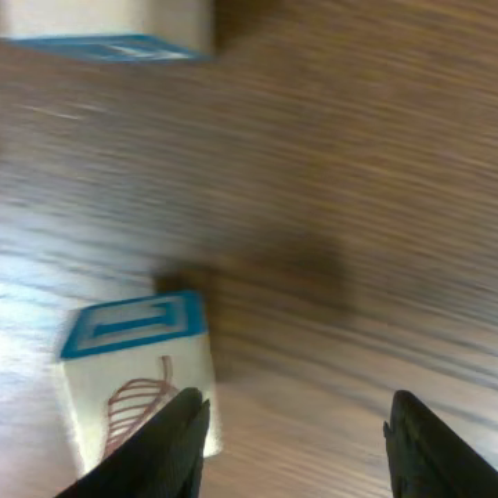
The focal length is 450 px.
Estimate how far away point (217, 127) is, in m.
0.109
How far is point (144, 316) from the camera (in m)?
0.109
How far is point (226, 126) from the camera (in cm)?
10.9
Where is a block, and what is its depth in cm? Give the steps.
Pixel: (134, 357)
Edges: (61, 393), (211, 371)
Span in pixels = √((211 − 61)² + (393 − 371)²) = 152 px
Physical span ≈ 3.2 cm
Distance = focal length × physical span ÷ span in pixels = 450 × 3.2 ÷ 152 = 9.5 cm
